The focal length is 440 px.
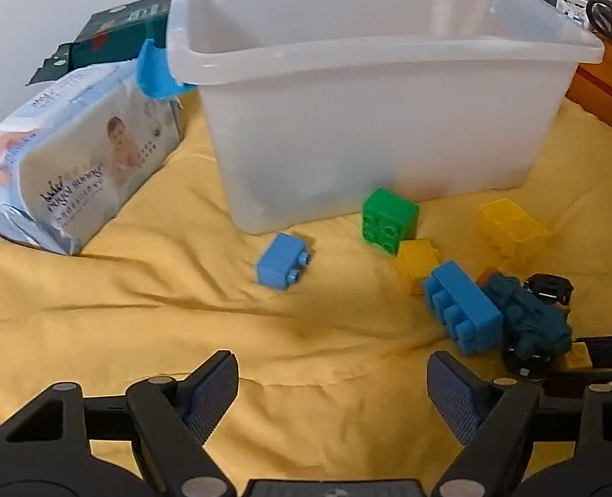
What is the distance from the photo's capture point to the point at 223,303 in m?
0.242

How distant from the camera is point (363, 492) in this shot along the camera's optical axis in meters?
0.059

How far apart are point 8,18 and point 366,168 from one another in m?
0.673

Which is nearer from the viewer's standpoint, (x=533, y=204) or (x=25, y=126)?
(x=25, y=126)

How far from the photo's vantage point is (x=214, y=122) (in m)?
0.219

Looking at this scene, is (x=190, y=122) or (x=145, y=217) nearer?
(x=145, y=217)

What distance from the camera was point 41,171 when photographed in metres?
0.231

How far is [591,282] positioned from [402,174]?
14.3cm

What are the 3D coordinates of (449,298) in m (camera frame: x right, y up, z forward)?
(0.072, -0.025, 0.211)

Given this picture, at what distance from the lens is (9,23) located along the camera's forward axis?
1.708 feet

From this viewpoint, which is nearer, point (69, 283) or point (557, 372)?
point (557, 372)

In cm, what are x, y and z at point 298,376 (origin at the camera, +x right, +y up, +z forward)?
(-0.4, -6.3, 20.8)

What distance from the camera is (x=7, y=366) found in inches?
8.14

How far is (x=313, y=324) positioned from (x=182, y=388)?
136 millimetres

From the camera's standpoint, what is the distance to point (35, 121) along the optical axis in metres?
0.241

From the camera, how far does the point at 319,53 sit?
18.0cm

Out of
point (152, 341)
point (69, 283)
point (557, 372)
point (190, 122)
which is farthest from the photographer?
point (190, 122)

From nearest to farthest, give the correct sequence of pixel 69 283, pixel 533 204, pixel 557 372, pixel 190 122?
pixel 557 372 < pixel 69 283 < pixel 533 204 < pixel 190 122

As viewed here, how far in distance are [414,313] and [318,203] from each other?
0.093 m

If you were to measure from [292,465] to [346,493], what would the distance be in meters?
0.131

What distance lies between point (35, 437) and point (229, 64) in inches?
6.27

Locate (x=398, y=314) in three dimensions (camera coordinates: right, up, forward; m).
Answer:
(0.051, -0.036, 0.233)

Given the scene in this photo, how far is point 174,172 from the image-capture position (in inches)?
12.94
